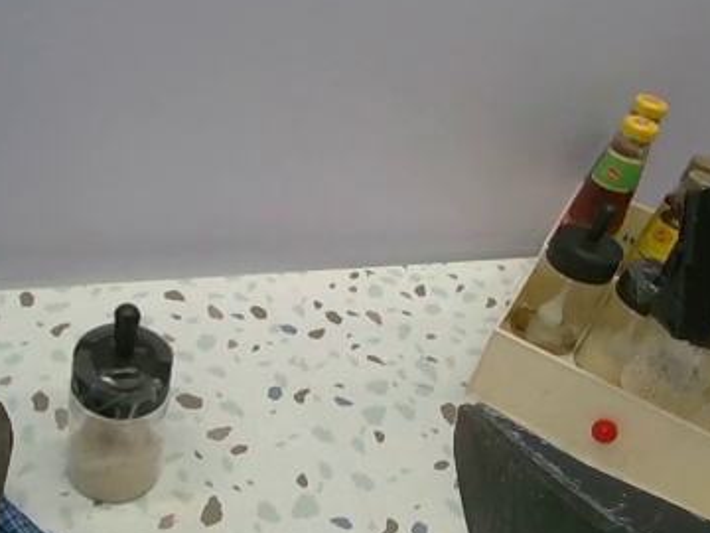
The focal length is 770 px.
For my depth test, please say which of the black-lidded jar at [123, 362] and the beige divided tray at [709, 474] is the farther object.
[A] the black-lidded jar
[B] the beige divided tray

[B]

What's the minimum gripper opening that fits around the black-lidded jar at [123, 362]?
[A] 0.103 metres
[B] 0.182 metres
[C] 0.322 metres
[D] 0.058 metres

[D]

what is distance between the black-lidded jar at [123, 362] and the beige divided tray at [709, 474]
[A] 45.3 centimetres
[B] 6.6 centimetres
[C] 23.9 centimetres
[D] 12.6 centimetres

[A]

